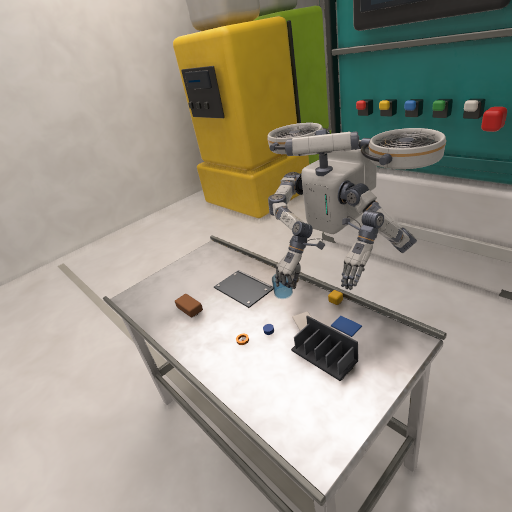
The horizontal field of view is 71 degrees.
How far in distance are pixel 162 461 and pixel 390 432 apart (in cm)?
123.2

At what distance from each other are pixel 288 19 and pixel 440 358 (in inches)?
156.27

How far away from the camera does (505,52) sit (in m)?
1.933

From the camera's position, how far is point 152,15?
4.169 meters

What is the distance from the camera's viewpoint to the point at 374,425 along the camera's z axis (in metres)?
1.043

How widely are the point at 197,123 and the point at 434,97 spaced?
8.938 ft

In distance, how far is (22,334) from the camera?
3.110m

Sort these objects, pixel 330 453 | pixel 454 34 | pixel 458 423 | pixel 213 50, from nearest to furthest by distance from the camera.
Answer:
pixel 330 453 < pixel 458 423 < pixel 454 34 < pixel 213 50

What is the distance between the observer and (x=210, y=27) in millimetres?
3617

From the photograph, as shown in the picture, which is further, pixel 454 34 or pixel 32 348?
pixel 32 348

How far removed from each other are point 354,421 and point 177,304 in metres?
0.909

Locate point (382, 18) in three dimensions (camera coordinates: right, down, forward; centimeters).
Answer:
(78.1, -146.6, 219.7)

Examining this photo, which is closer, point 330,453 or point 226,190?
point 330,453

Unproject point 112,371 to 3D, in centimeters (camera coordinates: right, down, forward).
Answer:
(-103.3, 83.1, 256.1)

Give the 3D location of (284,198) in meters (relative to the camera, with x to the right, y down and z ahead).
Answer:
(0.123, -0.247, 1.531)

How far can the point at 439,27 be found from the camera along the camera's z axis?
2.093 meters

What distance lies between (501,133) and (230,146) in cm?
259.6

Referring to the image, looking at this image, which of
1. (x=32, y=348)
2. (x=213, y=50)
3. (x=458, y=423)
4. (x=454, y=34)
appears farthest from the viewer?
(x=213, y=50)

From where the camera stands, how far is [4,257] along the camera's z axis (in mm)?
3855

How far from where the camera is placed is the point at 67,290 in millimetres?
3597

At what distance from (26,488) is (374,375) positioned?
2.012 m

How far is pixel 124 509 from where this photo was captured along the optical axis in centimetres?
176.8

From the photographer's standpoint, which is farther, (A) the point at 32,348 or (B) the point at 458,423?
(A) the point at 32,348
